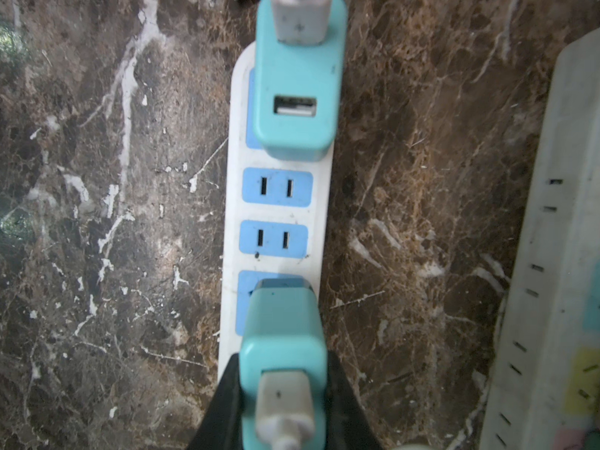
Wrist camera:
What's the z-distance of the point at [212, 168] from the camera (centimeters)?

14.7cm

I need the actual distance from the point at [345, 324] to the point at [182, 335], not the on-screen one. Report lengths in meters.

0.106m

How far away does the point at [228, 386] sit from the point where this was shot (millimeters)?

74mm

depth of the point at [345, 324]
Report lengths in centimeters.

16.1cm

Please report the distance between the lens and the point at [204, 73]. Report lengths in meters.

0.140m

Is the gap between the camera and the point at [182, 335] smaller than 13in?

yes

